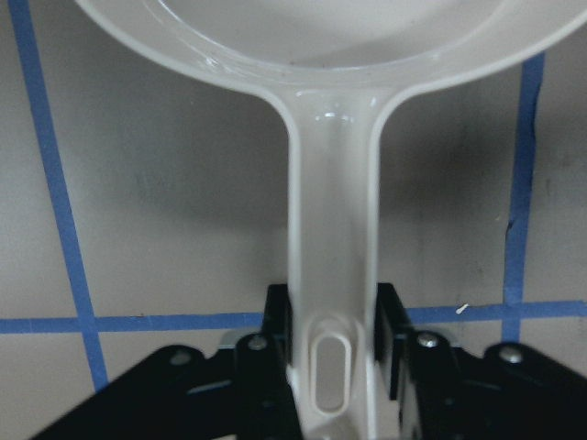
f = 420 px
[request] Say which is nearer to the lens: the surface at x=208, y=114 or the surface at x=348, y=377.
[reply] The surface at x=348, y=377.
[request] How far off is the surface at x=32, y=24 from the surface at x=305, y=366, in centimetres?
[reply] 20.8 cm.
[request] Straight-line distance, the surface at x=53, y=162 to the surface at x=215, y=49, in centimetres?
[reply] 11.1 cm.
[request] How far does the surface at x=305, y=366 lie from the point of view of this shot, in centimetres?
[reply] 15.6 cm.
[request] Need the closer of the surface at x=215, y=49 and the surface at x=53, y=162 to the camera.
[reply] The surface at x=215, y=49.
